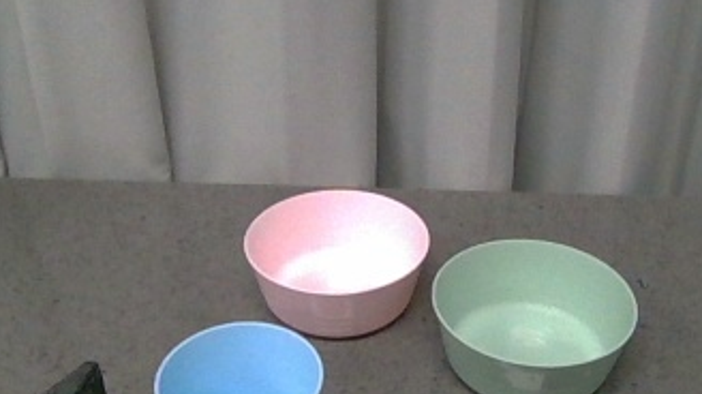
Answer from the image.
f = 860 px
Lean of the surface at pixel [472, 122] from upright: 3°
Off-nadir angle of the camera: 59°
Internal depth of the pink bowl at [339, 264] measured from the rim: 4.5 cm
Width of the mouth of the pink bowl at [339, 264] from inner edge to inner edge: 11.3 cm
